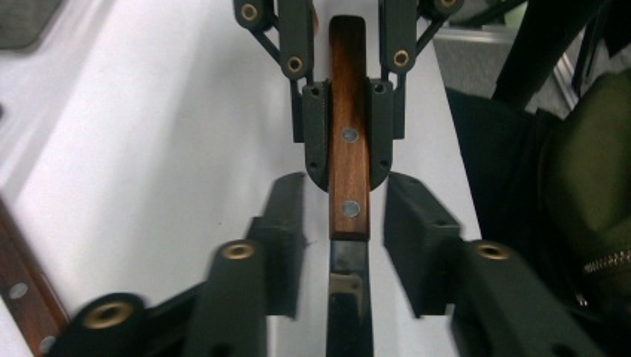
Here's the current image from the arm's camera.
- Tell me the distance from the viewpoint to the dark metal blade located at 346,298.
- 3.2 inches
- Pixel 590,176 or pixel 374,195, farther from camera?
- pixel 590,176
- How far from the camera would you say pixel 283,268 is?
- 2.7 inches
- Nearer to camera: pixel 421,194, or pixel 282,98?
- pixel 421,194
- What depth would a depth sensor at the camera report for pixel 497,302?
- 2.1 inches
- Estimate the distance between the camera and pixel 575,179.
- 7.9 inches
- Any idea how far the dark metal blade located at 346,298 is from pixel 497,302?
- 1.5 inches
- What is the distance between pixel 590,176 and pixel 421,194, measured point to point?
- 7.1 inches
